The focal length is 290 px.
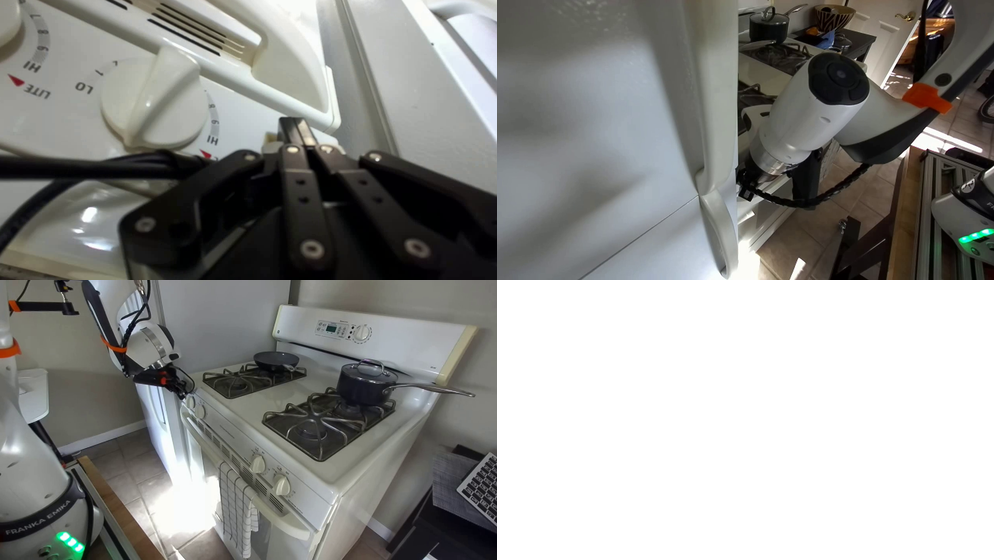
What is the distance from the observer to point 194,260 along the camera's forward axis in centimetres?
7.9

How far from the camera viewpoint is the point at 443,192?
100mm

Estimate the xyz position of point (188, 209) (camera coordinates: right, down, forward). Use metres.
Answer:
(-0.018, 0.021, 0.088)

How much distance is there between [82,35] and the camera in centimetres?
15.7

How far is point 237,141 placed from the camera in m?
0.17

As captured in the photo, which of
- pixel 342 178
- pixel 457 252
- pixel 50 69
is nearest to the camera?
pixel 457 252

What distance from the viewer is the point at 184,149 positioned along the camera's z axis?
14.7 centimetres

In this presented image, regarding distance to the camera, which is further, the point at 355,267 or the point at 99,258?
the point at 99,258

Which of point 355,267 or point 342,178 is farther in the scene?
point 342,178

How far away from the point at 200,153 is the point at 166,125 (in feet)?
0.07

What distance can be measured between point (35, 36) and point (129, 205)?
0.311 ft

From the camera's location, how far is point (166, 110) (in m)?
0.14

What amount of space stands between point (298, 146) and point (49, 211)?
10.4cm

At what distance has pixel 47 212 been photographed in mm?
114

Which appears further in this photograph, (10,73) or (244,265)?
(10,73)

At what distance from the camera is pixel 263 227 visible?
8.4cm

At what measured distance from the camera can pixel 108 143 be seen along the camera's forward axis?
13.3 cm

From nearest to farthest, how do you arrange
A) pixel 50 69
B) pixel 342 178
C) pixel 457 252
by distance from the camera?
pixel 457 252 → pixel 342 178 → pixel 50 69

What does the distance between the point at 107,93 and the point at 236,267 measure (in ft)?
0.34

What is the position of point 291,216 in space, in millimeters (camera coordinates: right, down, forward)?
(12, 21, 79)

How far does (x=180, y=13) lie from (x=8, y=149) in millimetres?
133

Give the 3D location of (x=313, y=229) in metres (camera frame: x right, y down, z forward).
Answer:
(0.016, 0.022, 0.074)
